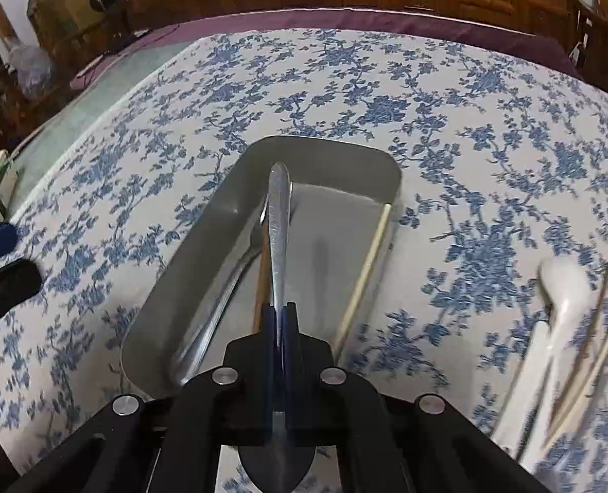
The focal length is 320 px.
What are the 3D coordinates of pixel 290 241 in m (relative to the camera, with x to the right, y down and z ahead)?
(-0.011, -0.004, 0.248)

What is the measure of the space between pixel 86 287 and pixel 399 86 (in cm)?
42.9

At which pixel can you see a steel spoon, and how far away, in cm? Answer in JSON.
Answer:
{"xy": [279, 218], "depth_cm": 14.7}

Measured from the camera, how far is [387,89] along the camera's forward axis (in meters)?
0.356

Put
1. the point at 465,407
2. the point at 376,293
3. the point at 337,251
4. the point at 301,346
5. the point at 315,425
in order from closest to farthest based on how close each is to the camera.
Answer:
1. the point at 315,425
2. the point at 301,346
3. the point at 465,407
4. the point at 376,293
5. the point at 337,251

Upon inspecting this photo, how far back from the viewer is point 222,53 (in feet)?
1.677

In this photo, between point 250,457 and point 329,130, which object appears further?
point 329,130

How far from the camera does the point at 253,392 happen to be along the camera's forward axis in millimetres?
77

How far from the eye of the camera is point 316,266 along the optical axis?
23.3 centimetres

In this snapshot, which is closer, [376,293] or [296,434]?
[296,434]

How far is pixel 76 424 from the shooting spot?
0.590 feet

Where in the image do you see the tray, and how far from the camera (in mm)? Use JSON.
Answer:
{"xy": [217, 221], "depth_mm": 226}

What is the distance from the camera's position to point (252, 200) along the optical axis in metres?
0.262

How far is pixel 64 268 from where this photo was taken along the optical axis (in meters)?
0.275

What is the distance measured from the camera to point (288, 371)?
8.5 centimetres

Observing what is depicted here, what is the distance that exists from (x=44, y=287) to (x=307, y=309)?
0.294 meters

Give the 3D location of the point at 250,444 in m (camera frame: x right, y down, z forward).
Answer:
(-0.012, 0.049, 0.067)

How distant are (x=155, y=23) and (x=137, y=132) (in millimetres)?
1465

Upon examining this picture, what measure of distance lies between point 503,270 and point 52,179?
59.7cm
